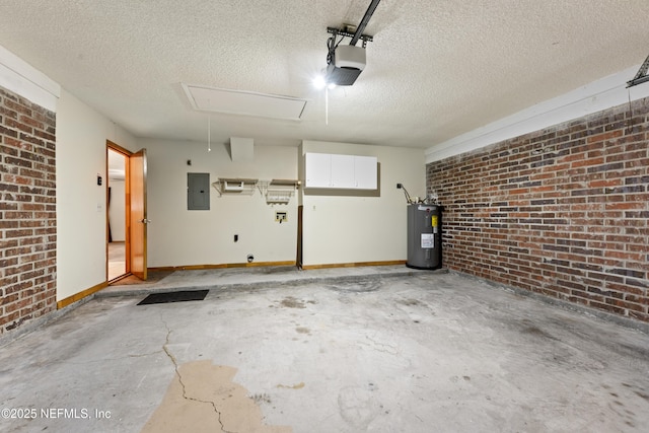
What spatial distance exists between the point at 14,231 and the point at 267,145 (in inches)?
147

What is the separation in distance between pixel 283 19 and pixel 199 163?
3.78m

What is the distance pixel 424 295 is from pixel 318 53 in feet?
10.6

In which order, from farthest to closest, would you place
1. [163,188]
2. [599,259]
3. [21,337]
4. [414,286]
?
[163,188], [414,286], [599,259], [21,337]

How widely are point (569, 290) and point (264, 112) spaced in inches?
177

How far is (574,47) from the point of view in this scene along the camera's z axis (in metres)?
2.25

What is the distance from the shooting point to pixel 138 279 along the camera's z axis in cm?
423

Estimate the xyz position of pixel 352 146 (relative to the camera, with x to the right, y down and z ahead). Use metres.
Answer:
(0.57, -1.43, 5.33)

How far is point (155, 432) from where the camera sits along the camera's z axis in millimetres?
1345

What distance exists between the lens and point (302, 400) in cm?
160

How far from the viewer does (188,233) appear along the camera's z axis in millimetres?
4988

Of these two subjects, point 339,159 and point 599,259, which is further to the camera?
point 339,159

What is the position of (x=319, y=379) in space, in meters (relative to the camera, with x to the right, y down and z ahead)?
(-0.03, 1.13, 1.80)

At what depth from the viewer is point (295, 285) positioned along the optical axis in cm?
419

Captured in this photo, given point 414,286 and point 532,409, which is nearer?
point 532,409

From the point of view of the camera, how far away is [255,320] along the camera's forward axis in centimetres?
278

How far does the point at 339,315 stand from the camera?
9.62 ft

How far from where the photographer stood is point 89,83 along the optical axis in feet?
9.31

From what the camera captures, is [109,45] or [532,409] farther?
[109,45]

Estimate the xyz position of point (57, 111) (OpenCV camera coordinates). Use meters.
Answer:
(-2.93, -1.16, 2.86)

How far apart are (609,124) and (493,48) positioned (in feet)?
5.78

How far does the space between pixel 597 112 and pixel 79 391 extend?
5.30 metres

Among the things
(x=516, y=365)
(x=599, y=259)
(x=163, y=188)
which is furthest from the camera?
(x=163, y=188)
